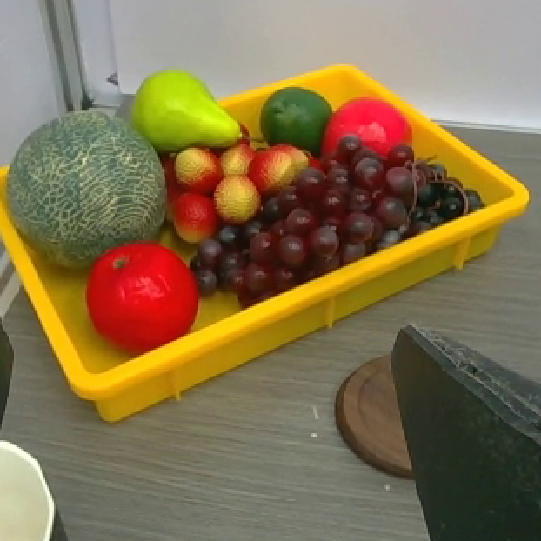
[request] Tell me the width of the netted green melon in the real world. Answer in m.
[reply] 0.114
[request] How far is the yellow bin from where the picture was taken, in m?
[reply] 0.433
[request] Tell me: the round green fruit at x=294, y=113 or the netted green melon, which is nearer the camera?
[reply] netted green melon
